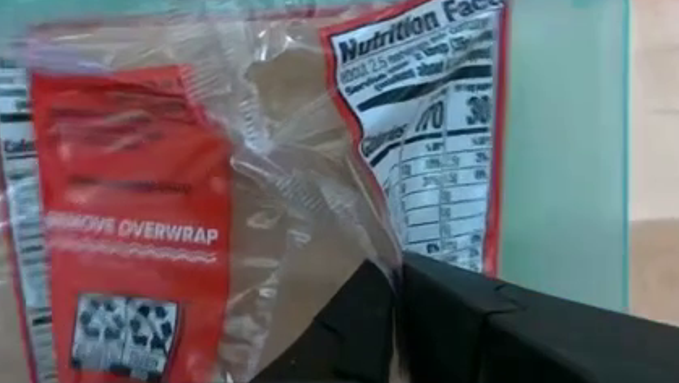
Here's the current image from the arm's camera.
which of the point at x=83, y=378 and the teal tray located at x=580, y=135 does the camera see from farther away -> the teal tray located at x=580, y=135
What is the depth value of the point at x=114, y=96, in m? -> ~0.169 meters
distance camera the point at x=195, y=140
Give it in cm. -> ~17.3 centimeters
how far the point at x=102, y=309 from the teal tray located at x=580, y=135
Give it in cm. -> ~19.6 centimeters
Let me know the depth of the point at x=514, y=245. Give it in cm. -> ~21.6 centimeters
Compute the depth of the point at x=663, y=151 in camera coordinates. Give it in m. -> ~0.232 meters
